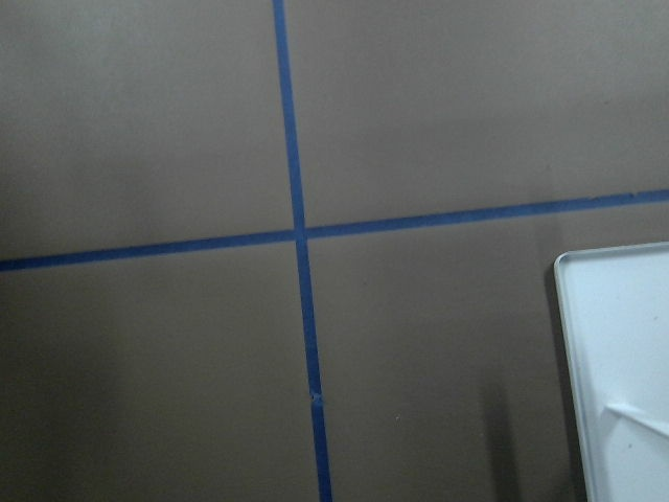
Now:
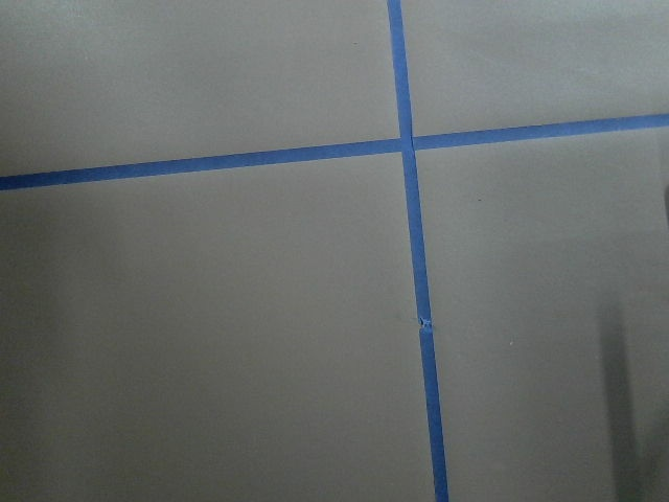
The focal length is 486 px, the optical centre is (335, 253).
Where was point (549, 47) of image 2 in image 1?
[428, 146]
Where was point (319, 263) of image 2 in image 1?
[221, 341]
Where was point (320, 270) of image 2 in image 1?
[222, 347]
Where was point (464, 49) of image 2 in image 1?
[351, 150]
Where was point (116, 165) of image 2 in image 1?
[54, 256]
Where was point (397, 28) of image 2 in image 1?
[293, 134]
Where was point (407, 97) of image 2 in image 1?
[301, 193]
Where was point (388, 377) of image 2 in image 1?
[281, 448]
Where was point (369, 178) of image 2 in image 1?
[267, 264]
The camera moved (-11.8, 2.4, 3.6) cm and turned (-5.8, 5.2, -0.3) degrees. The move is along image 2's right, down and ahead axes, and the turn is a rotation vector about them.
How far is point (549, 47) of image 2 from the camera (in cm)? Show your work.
Match in image 1: (428, 146)
Lens distortion: small
With the camera's turn undone = (428, 146) rotated by (5.8, -5.2, 0.3) degrees = (386, 95)
Disparity in x = 386 - 549 = -163 px
Pixels from centre = 386 - 335 = 51 px
Depth = (focal length * move right - pixels from centre * move ahead) / disparity = (486 * (-11.8) - 51 * 3.6) / (-163) = (-5734.8 - 183.6) / (-163) = -5918.4 / (-163) = 36.3 cm
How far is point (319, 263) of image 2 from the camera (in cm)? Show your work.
Match in image 1: (221, 341)
Lens distortion: small
With the camera's turn undone = (221, 341) rotated by (5.8, -5.2, 0.3) degrees = (175, 292)
Disparity in x = 175 - 319 = -144 px
Pixels from centre = 175 - 335 = -160 px
Depth = (focal length * move right - pixels from centre * move ahead) / disparity = (486 * (-11.8) - (-160) * 3.6) / (-144) = (-5734.8 - (-576)) / (-144) = -5158.8 / (-144) = 35.8 cm
